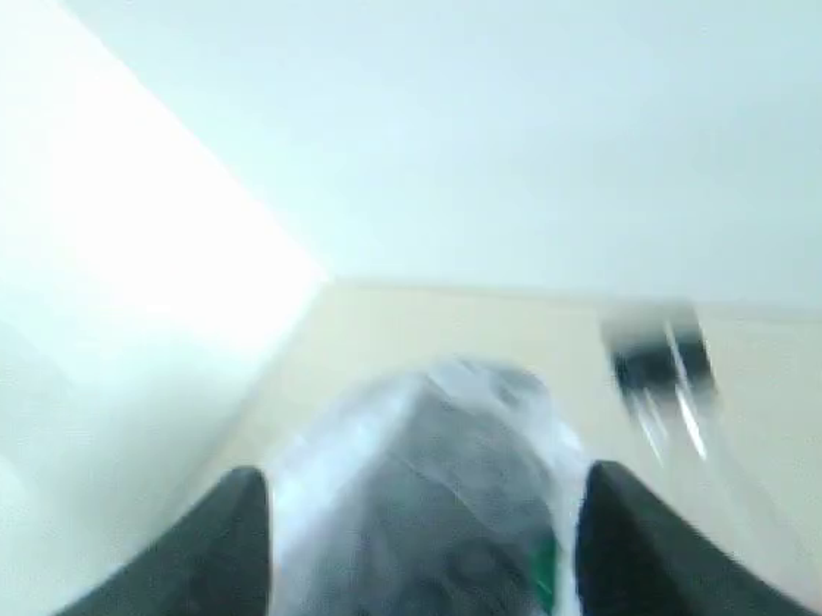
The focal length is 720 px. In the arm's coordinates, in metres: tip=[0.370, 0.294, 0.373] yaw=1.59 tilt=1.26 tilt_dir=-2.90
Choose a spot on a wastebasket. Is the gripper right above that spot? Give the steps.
Wastebasket: at (429, 558)
Going straight down, the gripper lands: below the picture
Gap right in the picture ≈ -0.155 m
Gap up in the picture ≈ 0.158 m
Picture right, in the arm's axes = (cos(yaw), sin(yaw)) = (cos(1.59), sin(1.59)) = (-0.019, 1.000)
Picture up, in the arm's axes = (-sin(yaw), cos(yaw)) = (-1.000, -0.019)
Move = gap right * picture right + gap up * picture up = -0.155 * (-0.019, 1.000) + 0.158 * (-1.000, -0.019) = (-0.155, -0.158) m
Target = tip + move = (0.370, 0.294) + (-0.155, -0.158) = (0.215, 0.136) m
Length of the move = sqrt((-0.155)^2 + (-0.158)^2) = 0.221 m
Lined up (within 0.02 m)? 0.221 >= 0.02, so no
